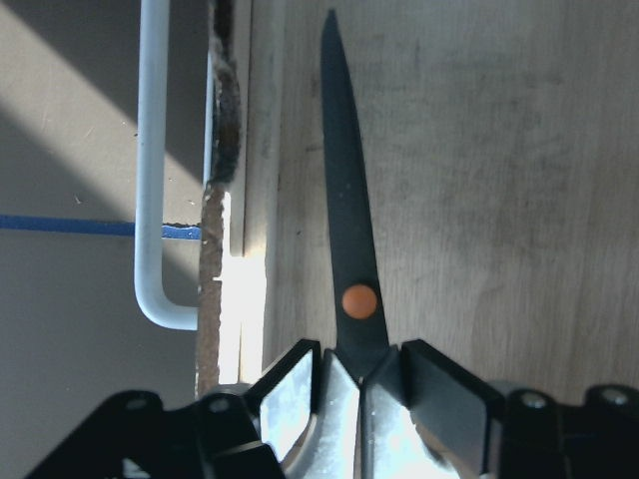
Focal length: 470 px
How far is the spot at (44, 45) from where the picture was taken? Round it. Depth: 0.32 m.
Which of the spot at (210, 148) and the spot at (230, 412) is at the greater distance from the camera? the spot at (210, 148)
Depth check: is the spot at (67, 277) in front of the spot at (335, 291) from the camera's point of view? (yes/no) No
